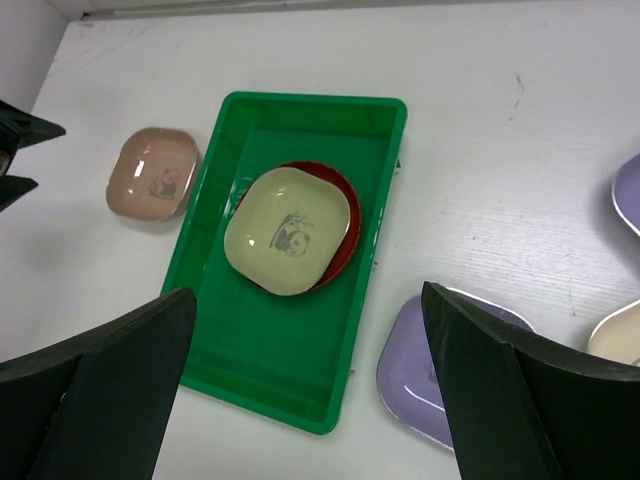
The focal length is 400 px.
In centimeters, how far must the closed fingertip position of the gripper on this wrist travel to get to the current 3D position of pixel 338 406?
27.1

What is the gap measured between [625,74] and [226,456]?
24.93 inches

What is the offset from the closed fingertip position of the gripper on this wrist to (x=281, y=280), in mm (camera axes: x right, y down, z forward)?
(-43, 25, 320)

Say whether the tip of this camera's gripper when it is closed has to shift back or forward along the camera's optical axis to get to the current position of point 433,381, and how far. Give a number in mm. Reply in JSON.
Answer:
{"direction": "forward", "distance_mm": 265}

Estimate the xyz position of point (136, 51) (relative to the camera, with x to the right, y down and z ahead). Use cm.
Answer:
(-32.9, -34.0, 69.5)

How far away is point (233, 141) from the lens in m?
0.539

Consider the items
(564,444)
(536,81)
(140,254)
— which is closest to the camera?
(564,444)

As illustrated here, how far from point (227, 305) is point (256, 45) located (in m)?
0.404

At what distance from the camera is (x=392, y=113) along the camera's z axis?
458mm

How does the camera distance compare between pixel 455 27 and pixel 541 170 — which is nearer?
pixel 541 170

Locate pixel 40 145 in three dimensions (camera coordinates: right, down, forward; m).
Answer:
(-0.507, -0.175, 0.703)

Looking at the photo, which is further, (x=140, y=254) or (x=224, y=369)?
(x=140, y=254)

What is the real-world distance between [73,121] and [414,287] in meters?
0.655

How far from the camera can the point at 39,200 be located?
2.183ft

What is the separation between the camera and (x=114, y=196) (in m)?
0.584

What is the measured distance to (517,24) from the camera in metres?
0.496

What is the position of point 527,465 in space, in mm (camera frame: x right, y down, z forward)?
(39, 42, 74)

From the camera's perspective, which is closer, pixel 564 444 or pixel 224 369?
pixel 564 444

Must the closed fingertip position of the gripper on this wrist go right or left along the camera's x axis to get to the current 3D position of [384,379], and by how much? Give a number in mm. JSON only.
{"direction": "right", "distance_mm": 70}

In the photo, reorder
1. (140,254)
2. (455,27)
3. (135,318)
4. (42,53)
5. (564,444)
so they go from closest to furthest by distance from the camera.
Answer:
(564,444) → (135,318) → (455,27) → (140,254) → (42,53)

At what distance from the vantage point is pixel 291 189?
19.62 inches

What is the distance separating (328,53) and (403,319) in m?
0.394

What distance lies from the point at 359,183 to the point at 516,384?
43.3 centimetres

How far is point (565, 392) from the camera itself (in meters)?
0.061

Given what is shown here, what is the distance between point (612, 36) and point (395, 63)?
0.826ft

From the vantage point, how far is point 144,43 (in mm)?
694

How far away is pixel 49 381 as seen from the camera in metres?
0.070
